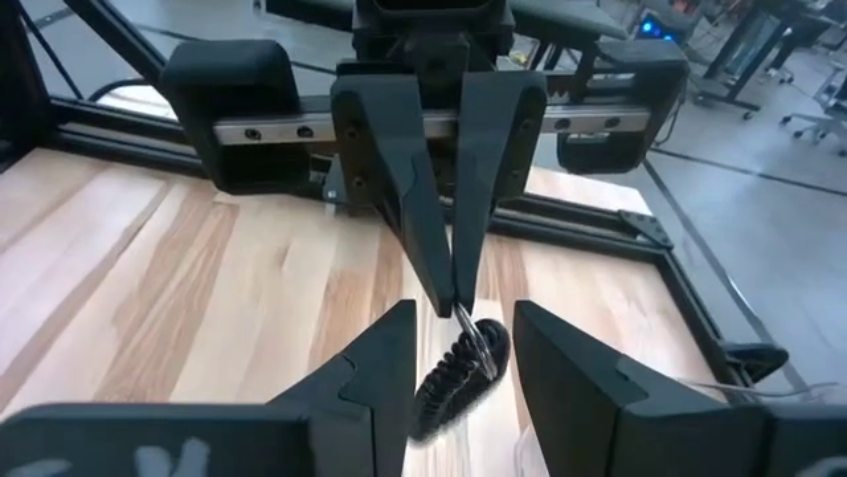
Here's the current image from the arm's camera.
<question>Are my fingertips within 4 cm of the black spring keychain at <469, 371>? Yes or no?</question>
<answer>Yes.</answer>
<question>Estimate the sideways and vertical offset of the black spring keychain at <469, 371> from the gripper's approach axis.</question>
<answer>Right by 0.2 cm, down by 2.4 cm.</answer>
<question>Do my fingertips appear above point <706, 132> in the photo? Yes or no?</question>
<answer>No.</answer>
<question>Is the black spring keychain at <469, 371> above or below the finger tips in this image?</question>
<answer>Below.</answer>
